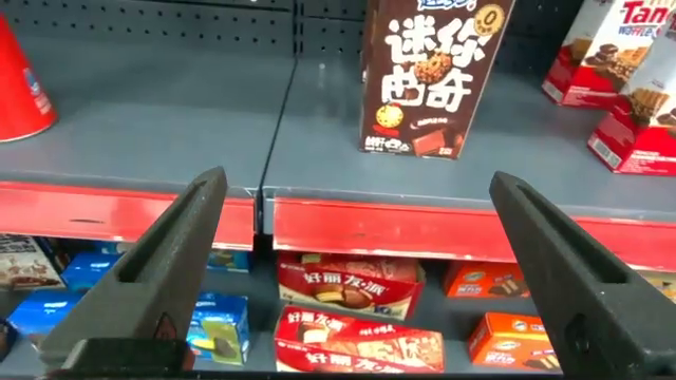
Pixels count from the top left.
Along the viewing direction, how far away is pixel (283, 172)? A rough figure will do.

29 centimetres from the camera.

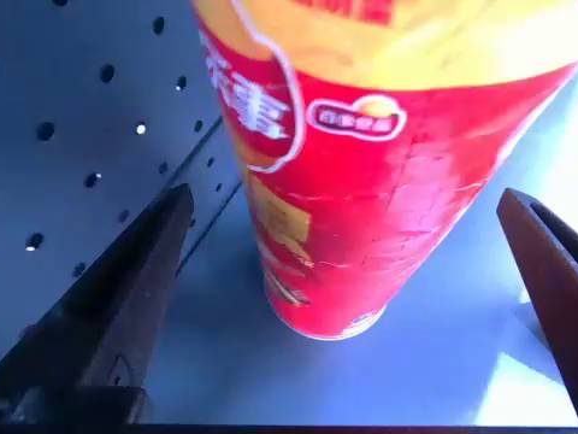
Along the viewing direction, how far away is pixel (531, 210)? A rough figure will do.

11 centimetres from the camera.

